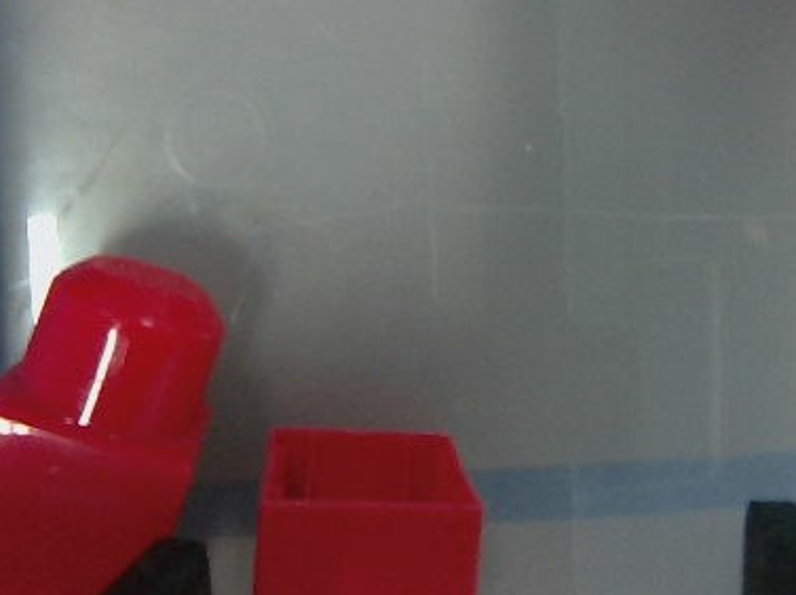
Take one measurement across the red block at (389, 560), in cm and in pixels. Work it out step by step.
True span: about 3.1 cm
Opposite edges: (256, 555), (480, 565)
Span in pixels = sqrt((480 - 256)^2 + (565 - 555)^2) = 224 px
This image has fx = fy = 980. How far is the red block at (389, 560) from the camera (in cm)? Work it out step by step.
Depth = focal length * true span / span in pixels = 980 * 3.1 / 224 = 13.6 cm
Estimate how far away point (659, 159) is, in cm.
17.7
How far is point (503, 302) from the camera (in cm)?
17.5
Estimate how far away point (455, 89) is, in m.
0.172
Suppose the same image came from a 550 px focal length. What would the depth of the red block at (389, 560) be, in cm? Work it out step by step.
Depth = focal length * true span / span in pixels = 550 * 3.1 / 224 = 7.6 cm
